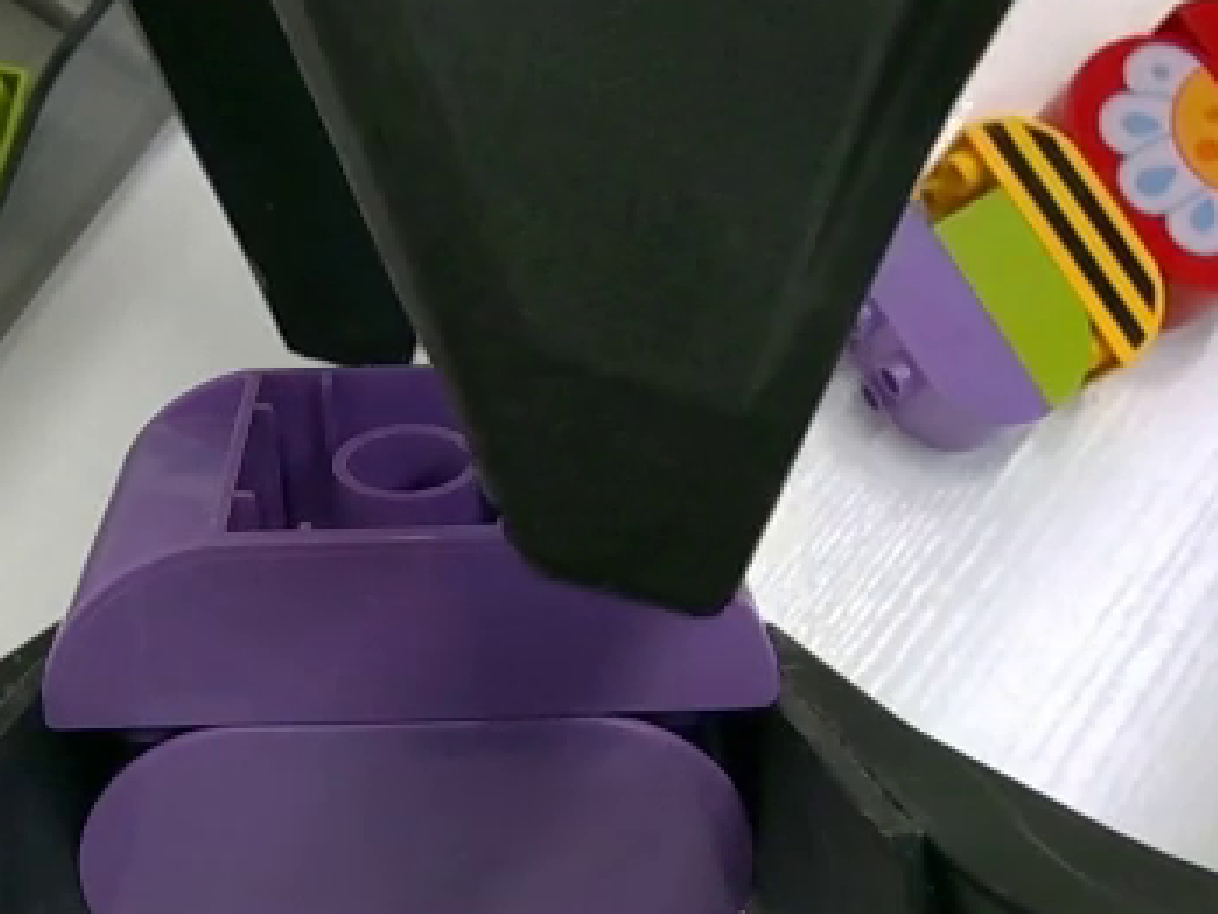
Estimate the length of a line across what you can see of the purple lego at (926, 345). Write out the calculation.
Real size ≈ 3.1 cm
Edges: (864, 387), (983, 308)
Apparent size = √((983 - 864)² + (387 - 308)²) = 143 px
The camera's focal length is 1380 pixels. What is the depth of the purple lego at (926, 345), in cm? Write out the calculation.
Distance from the camera = focal length · real size / apparent size = 1380 · 3.1 / 143 = 29.9 cm
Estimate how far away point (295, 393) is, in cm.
13.7
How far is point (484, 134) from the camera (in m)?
0.062
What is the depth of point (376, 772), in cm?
11.6
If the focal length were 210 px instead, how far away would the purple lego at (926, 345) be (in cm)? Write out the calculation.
Distance from the camera = focal length · real size / apparent size = 210 · 3.1 / 143 = 4.6 cm
